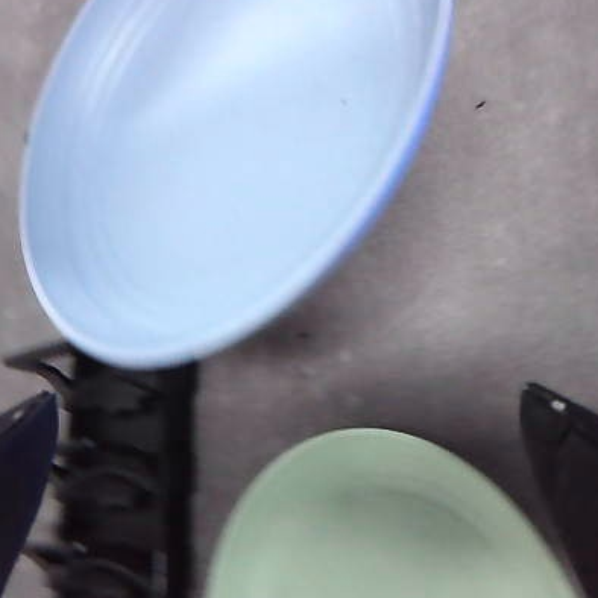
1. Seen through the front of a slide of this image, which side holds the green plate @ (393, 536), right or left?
Right
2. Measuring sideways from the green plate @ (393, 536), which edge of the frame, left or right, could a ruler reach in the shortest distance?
Right
